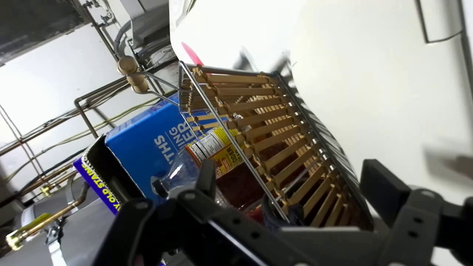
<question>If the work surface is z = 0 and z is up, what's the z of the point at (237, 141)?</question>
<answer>9.9cm</answer>
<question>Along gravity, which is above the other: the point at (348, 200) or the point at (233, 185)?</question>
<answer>the point at (233, 185)</answer>
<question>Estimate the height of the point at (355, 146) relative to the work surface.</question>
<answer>0.0cm</answer>
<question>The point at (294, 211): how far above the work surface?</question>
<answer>9.8cm</answer>
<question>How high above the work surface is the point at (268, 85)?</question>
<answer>2.3cm</answer>
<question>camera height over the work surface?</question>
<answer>15.3cm</answer>
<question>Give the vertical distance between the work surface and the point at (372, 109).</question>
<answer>0.0cm</answer>
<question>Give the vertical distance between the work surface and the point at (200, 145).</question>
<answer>11.9cm</answer>
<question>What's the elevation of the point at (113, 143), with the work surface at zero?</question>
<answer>24.5cm</answer>
